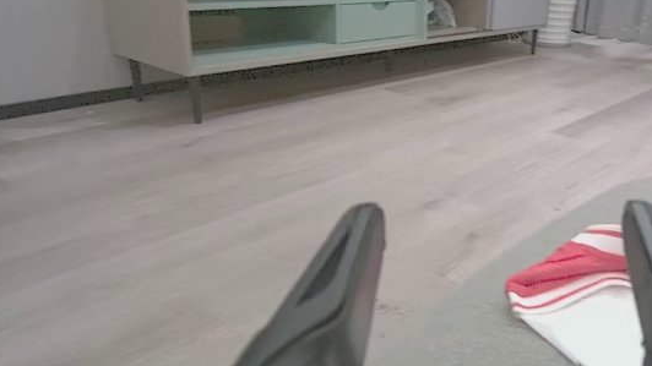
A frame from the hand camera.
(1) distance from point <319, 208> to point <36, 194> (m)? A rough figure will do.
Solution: 0.61 meters
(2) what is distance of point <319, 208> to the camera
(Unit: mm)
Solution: 1372 millimeters
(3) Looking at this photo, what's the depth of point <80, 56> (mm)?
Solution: 2066 millimeters
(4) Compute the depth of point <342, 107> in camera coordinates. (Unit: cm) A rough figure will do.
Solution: 213 centimeters
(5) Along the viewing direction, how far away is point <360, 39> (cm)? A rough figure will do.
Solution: 222 centimeters
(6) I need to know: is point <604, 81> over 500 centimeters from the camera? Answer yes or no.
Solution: no
